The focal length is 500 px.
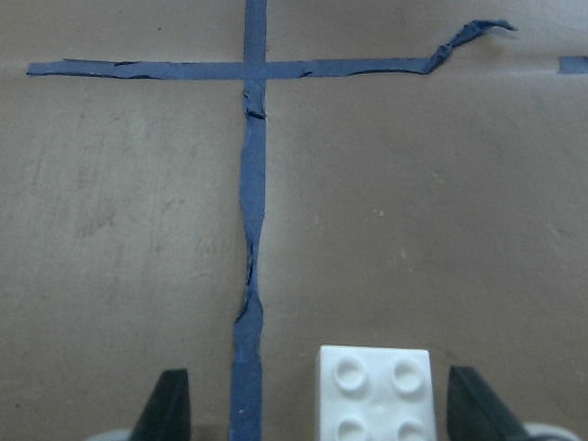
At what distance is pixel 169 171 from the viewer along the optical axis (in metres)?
0.197

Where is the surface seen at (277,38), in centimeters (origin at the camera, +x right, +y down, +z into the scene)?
(-0.8, -8.4, 22.9)

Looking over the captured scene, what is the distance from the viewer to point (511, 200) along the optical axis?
0.627 ft

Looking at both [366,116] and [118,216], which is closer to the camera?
[118,216]

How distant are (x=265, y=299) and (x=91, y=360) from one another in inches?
2.39

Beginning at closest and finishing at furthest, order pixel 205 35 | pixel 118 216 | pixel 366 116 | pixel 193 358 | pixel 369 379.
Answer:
pixel 369 379 < pixel 193 358 < pixel 118 216 < pixel 366 116 < pixel 205 35

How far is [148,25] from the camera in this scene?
0.233m

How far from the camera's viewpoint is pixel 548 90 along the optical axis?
21.5cm

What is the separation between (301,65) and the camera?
0.727ft

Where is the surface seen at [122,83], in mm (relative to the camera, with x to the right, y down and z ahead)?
(-76, -60, 217)

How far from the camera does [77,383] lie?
0.162 m

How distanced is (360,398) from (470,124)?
0.124m

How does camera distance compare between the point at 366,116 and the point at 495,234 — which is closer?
the point at 495,234

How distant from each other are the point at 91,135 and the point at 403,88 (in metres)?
0.134

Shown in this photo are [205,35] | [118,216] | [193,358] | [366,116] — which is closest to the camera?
[193,358]

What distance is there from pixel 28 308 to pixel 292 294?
92mm

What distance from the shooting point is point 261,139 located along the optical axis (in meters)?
0.204

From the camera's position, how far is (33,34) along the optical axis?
231mm

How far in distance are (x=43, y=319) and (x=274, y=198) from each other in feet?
0.300

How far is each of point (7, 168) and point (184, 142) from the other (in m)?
0.072

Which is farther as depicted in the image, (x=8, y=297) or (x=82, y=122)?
(x=82, y=122)

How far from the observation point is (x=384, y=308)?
0.568 ft

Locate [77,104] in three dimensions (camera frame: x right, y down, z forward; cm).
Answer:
(-9.3, -5.0, 21.2)
